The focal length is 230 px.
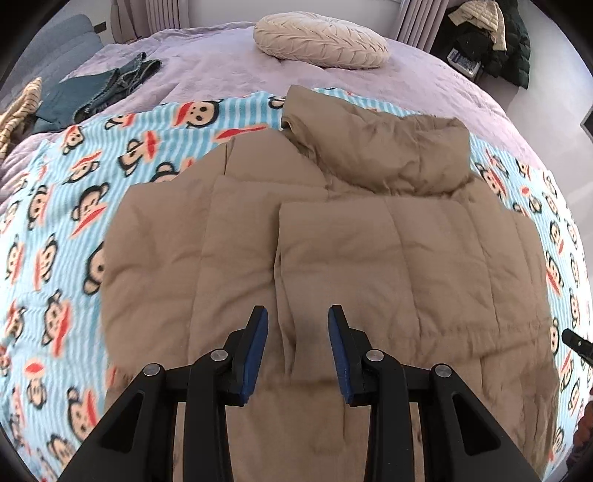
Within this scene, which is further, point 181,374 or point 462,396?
point 181,374

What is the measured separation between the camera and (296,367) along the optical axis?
0.13 m

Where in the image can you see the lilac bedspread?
(426, 74)

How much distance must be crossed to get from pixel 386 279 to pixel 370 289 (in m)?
0.01

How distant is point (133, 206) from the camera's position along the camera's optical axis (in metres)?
0.16

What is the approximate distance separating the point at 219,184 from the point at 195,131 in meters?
0.14

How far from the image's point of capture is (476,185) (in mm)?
202

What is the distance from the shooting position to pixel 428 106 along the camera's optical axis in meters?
0.35

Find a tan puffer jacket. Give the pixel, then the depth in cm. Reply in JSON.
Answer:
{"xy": [370, 259], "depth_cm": 15.8}

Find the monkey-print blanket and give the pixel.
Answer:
(55, 222)

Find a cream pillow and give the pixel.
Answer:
(322, 40)

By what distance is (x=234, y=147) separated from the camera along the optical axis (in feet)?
0.65

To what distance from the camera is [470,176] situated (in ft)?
0.68

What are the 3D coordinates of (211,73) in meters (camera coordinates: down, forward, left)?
(-0.371, 0.348, 0.178)

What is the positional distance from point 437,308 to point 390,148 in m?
0.15

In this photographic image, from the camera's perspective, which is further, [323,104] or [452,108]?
[452,108]

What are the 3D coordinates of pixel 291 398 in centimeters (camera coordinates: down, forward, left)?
(9.8, 12.4, 0.2)

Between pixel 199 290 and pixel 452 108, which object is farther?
pixel 452 108

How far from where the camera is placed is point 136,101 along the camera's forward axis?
0.31 meters

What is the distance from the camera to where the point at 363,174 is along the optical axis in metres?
0.19

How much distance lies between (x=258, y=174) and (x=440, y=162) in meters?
0.19
